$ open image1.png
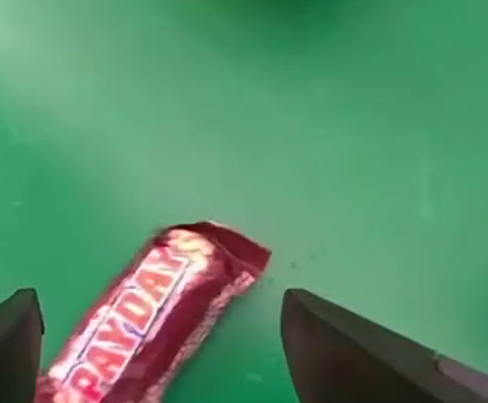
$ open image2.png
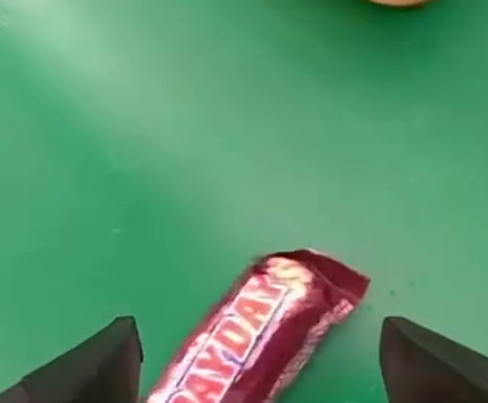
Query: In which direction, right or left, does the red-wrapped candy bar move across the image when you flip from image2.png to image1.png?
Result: left
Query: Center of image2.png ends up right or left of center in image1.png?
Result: left
